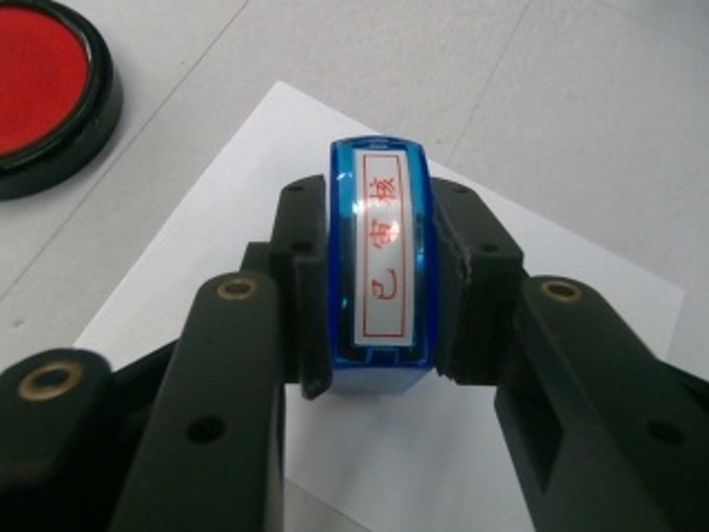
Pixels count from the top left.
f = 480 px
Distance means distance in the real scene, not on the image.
[INFO] pixel (568, 91) → pixel (461, 504) length: 6 inches
[INFO] depth at pixel (461, 504): 5 inches
[INFO] distance from camera to pixel (404, 76): 7 inches
[INFO] camera-to-pixel (233, 331) distance: 3 inches
[INFO] camera depth of pixel (568, 91): 7 inches
[INFO] closer: pixel (619, 304) or pixel (557, 357): pixel (557, 357)
[INFO] viewer distance to pixel (100, 322): 5 inches
